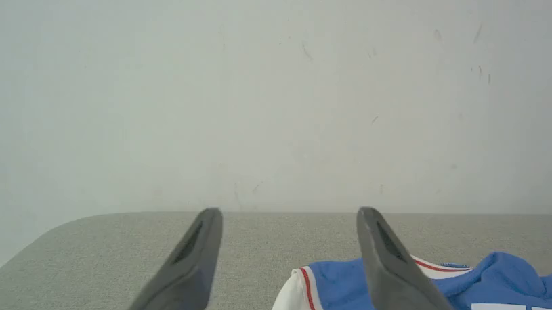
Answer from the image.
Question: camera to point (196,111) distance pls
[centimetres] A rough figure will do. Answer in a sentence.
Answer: The camera sees point (196,111) at a depth of 57 centimetres.

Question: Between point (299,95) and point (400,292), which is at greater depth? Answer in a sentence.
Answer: Comparing point (400,292) and point (299,95), the more distant object is point (299,95).

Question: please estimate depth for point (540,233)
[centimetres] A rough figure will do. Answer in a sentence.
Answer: In camera coordinates, point (540,233) has a depth of 41 centimetres.

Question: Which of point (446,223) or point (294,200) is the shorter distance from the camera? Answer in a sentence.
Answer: In this photo, of point (446,223) and point (294,200), the one closer to the camera is point (446,223).

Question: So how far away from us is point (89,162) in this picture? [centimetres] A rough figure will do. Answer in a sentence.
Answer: Looking through the camera, point (89,162) is about 61 centimetres away.

